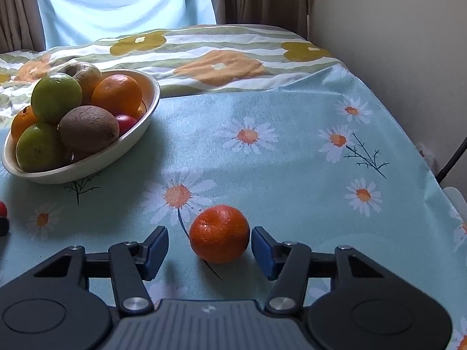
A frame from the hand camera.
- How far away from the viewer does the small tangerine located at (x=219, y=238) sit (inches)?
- ~6 in
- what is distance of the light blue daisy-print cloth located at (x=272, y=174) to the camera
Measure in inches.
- ~8 in
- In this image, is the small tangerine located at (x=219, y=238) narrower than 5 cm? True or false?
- true
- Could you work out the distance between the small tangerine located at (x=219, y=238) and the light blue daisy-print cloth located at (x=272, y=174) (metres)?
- ~0.09 m
